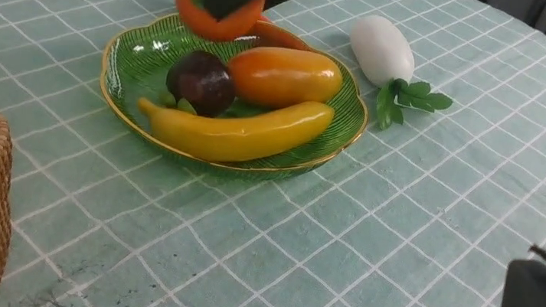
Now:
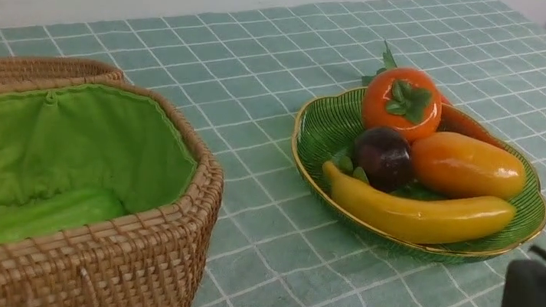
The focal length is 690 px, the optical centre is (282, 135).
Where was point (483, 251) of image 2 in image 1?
[310, 161]
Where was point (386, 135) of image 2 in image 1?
[202, 59]
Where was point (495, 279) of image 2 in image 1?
[324, 186]
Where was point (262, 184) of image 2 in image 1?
[75, 130]
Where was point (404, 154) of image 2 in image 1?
[223, 74]
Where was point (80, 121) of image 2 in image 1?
out of view
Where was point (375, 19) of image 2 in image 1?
out of view
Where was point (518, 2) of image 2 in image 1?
out of view
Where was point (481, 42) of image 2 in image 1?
out of view
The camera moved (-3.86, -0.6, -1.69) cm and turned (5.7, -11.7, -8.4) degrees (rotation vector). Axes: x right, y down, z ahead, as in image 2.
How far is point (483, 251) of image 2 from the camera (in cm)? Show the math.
Same point in image 1: (310, 161)
Lens distortion: small
Without the rotation = (310, 161) rotated by (-5.7, 11.7, 8.4) degrees = (445, 247)
Parallax in x = 445 - 483 = -38 px
Pixels from centre = 445 - 282 = 163 px
Depth = (focal length · move right - pixels from centre · move ahead) / parallax = (690 · (-3.86) - 163 · (-1.69)) / (-38) = (-2663.4 - (-275.47)) / (-38) = -2387.93 / (-38) = 62.8 cm
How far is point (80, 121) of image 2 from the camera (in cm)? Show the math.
Same point in image 1: out of view, so can't triangulate
Depth ≈ 49.9 cm
